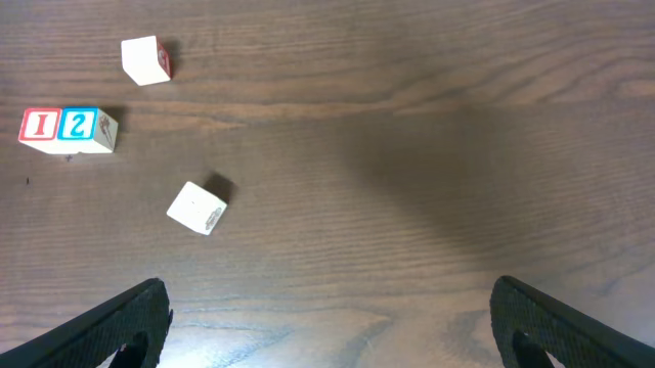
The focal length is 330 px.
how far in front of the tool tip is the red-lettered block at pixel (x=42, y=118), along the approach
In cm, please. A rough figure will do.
20 cm.
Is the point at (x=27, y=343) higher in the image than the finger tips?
No.
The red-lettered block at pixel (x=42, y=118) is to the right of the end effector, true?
No.
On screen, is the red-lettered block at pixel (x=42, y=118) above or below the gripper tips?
Above.
